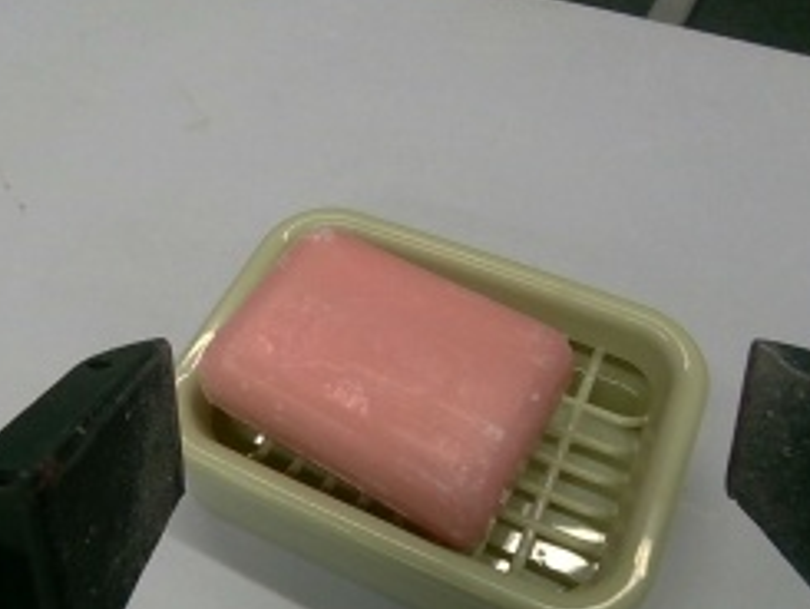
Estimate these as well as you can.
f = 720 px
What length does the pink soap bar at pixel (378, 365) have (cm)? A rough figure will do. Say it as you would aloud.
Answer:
Seven centimetres.
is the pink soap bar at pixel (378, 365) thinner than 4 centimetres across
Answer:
No.
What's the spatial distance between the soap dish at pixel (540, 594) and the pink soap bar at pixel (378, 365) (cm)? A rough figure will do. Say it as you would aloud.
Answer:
Six centimetres.
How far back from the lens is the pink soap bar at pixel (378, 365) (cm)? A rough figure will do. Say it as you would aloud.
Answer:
Sixteen centimetres.
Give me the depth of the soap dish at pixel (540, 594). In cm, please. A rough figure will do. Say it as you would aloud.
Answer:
Fifteen centimetres.
